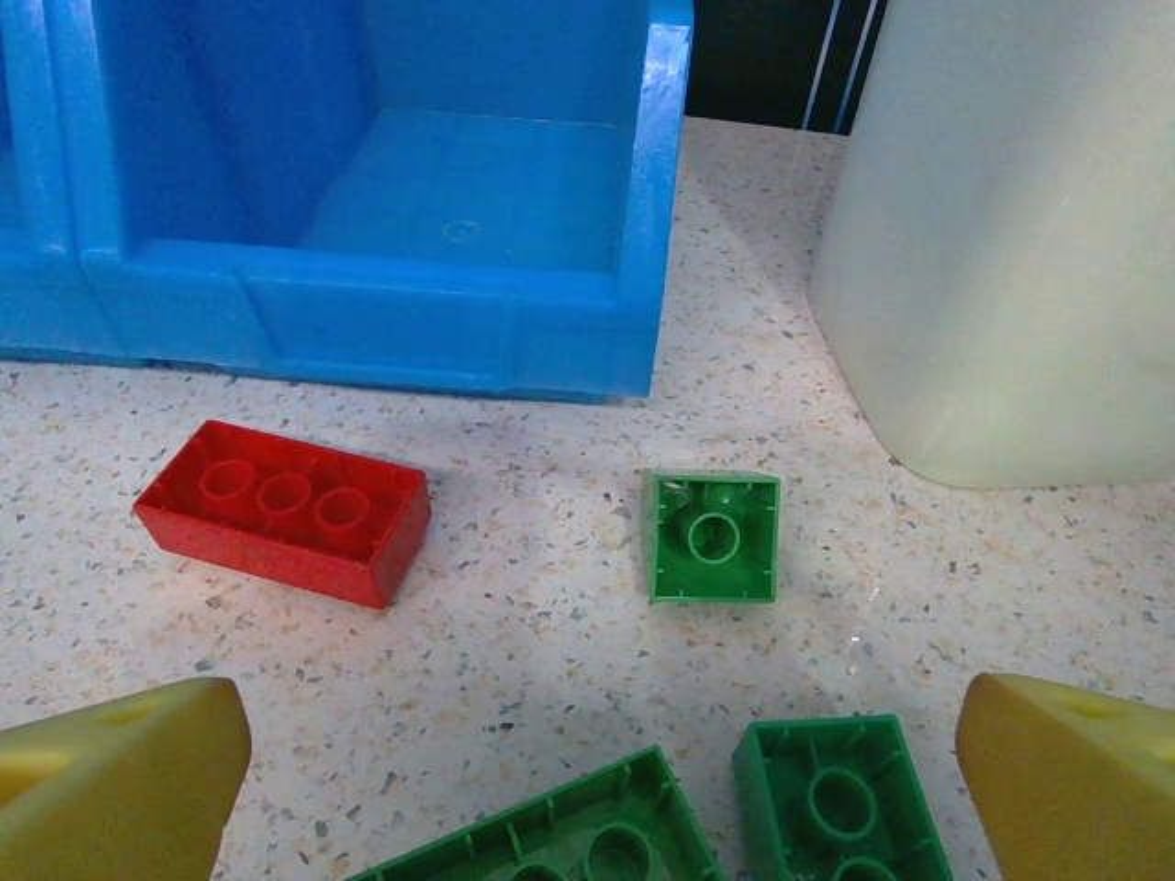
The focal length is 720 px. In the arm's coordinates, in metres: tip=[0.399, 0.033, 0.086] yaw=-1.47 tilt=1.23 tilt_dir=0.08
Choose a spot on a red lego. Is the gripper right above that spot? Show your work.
Red lego: pixel (290, 512)
Where the gripper would land: (579, 844)
Offset right in the image ≈ -0.072 m
Offset up in the image ≈ 0.071 m
Image right, in the arm's axes = (cos(yaw), sin(yaw)) = (cos(-1.47), sin(-1.47)) = (0.101, -0.995)
Image up, in the arm's axes = (-sin(yaw), cos(yaw)) = (0.995, 0.101)
Move = offset right · image right + offset up · image up = -0.072 · (0.101, -0.995) + 0.071 · (0.995, 0.101) = (0.063, 0.079) m
Goal = tip + move = (0.399, 0.033) + (0.063, 0.079) = (0.462, 0.112) m
Distance to move = √(0.063² + 0.079²) = 0.101 m
Lined up (within 0.02 m)? 0.101 ≥ 0.02, so no
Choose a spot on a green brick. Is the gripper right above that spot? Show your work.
Green brick: pixel (711, 524)
Where the gripper would land: (579, 844)
Offset right in the image ≈ 0.033 m
Offset up in the image ≈ 0.075 m
Image right, in the arm's axes = (cos(yaw), sin(yaw)) = (cos(-1.47), sin(-1.47)) = (0.101, -0.995)
Image up, in the arm's axes = (-sin(yaw), cos(yaw)) = (0.995, 0.101)
Move = offset right · image right + offset up · image up = 0.033 · (0.101, -0.995) + 0.075 · (0.995, 0.101) = (0.078, -0.025) m
Goal = tip + move = (0.399, 0.033) + (0.078, -0.025) = (0.477, 0.008) m
Distance to move = √(0.078² + (-0.025)²) = 0.082 m
Lined up (within 0.02 m)? 0.082 ≥ 0.02, so no
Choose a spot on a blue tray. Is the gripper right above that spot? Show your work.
Blue tray: pixel (373, 191)
Where the gripper would land: (579, 844)
Offset right in the image ≈ -0.095 m
Offset up in the image ≈ 0.262 m
Image right, in the arm's axes = (cos(yaw), sin(yaw)) = (cos(-1.47), sin(-1.47)) = (0.101, -0.995)
Image up, in the arm's axes = (-sin(yaw), cos(yaw)) = (0.995, 0.101)
Move = offset right · image right + offset up · image up = -0.095 · (0.101, -0.995) + 0.262 · (0.995, 0.101) = (0.251, 0.121) m
Goal = tip + move = (0.399, 0.033) + (0.251, 0.121) = (0.650, 0.154) m
Distance to move = √(0.251² + 0.121²) = 0.279 m
Lined up (within 0.02 m)? 0.279 ≥ 0.02, so no
